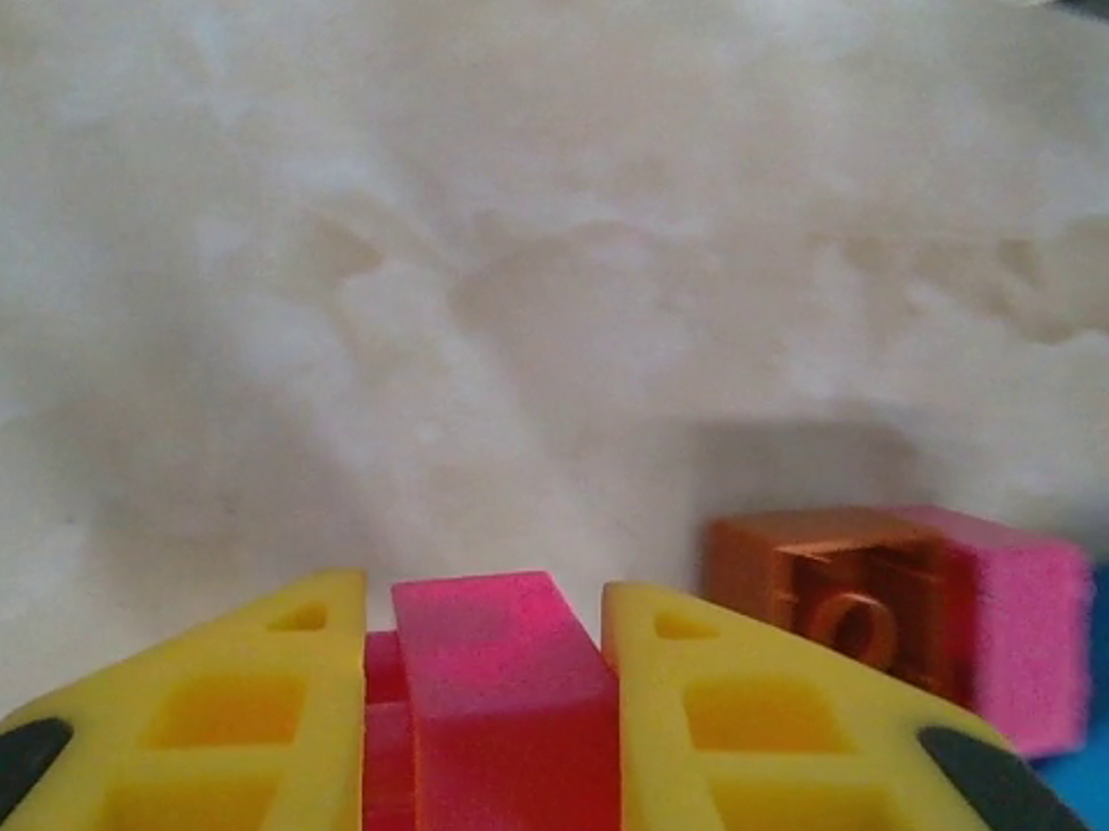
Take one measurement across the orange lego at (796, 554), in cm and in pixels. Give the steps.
True span ≈ 3.7 cm
Opposite edges: (716, 521), (945, 616)
Span in pixels = sqrt((945 - 716)^2 + (616 - 521)^2) = 248 px
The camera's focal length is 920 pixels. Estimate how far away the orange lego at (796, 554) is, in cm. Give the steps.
Distance from the camera = focal length * true span / span in pixels = 920 * 3.7 / 248 = 13.7 cm
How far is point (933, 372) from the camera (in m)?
0.172
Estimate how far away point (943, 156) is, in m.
0.173
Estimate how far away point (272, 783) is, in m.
0.058
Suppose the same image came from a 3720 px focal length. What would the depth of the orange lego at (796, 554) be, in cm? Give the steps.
Distance from the camera = focal length * true span / span in pixels = 3720 * 3.7 / 248 = 55.5 cm
